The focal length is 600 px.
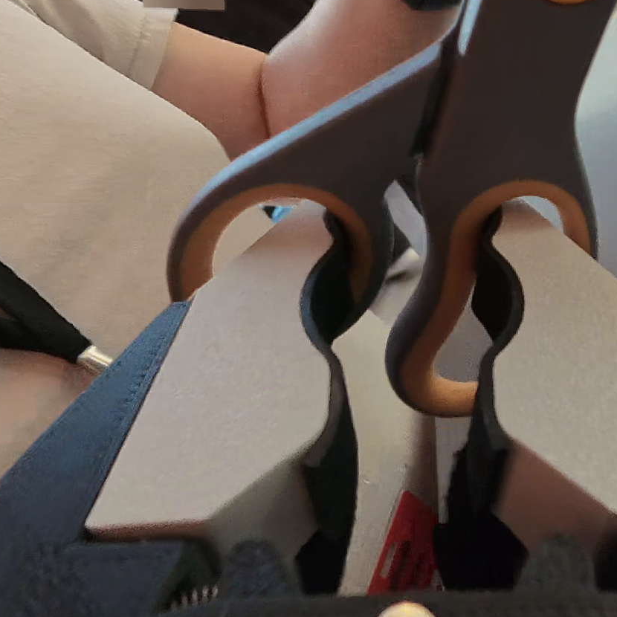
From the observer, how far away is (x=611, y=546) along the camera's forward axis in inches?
2.46

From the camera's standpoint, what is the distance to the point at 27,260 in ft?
0.830

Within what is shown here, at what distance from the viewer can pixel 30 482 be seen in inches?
3.07

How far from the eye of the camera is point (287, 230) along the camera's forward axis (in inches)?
4.41
